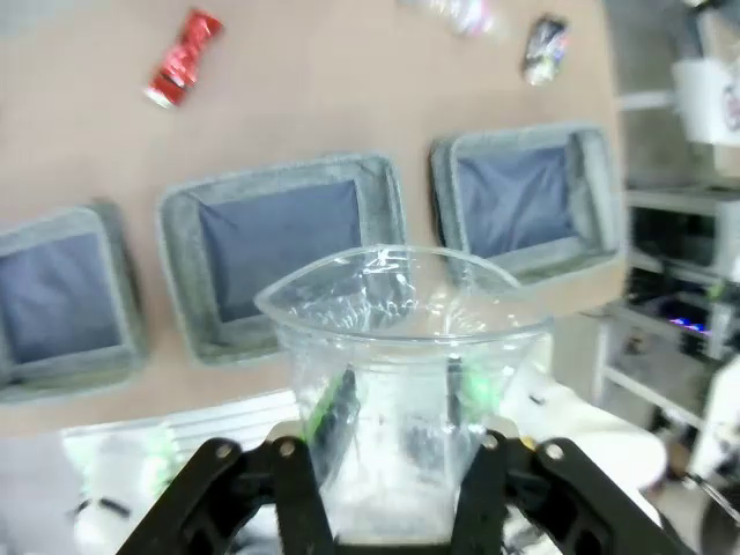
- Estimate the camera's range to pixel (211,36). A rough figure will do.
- 0.42 m
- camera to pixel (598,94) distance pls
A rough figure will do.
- 0.63 m
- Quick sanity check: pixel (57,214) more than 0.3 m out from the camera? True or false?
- True
